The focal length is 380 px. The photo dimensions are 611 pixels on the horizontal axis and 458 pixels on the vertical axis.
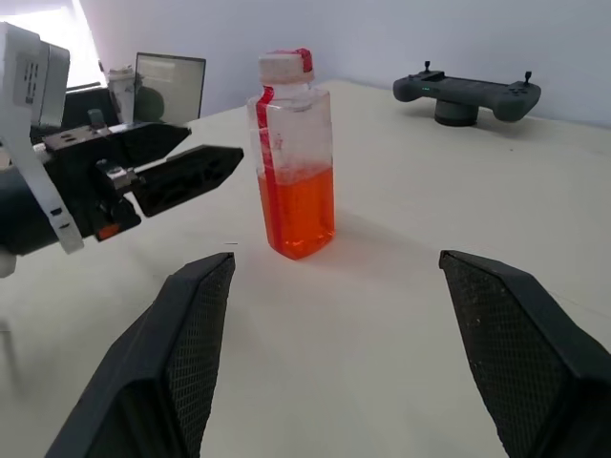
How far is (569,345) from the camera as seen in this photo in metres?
0.060

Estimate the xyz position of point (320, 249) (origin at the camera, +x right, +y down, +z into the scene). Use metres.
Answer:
(0.016, 0.018, 0.328)

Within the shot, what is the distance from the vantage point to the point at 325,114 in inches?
11.34

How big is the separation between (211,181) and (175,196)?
1.20 inches

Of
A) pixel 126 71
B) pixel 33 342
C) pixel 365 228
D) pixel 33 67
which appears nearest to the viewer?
pixel 33 67

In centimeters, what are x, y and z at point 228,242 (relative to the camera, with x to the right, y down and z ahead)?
(-6.7, 1.3, 34.7)

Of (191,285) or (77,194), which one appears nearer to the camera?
(191,285)

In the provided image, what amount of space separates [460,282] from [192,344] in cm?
6.5

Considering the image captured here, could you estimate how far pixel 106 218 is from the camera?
0.745ft

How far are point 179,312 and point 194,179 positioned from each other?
0.644 ft

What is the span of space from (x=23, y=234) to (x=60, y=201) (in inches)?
1.10

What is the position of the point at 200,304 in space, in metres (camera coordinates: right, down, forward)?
(-0.020, 0.015, 0.074)

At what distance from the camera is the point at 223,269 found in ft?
0.308

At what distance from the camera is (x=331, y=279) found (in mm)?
295

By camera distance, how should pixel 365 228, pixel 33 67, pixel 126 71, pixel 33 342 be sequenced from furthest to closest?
pixel 126 71, pixel 365 228, pixel 33 342, pixel 33 67

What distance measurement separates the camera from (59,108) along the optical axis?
0.677 ft

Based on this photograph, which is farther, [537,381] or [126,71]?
[126,71]

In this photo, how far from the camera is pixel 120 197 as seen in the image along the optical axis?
21.4 centimetres

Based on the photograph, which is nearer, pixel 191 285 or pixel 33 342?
pixel 191 285

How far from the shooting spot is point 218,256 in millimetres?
98

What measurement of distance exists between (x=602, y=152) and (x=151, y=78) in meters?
1.057

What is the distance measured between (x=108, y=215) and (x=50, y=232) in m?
0.032

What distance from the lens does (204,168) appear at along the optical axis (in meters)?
0.256
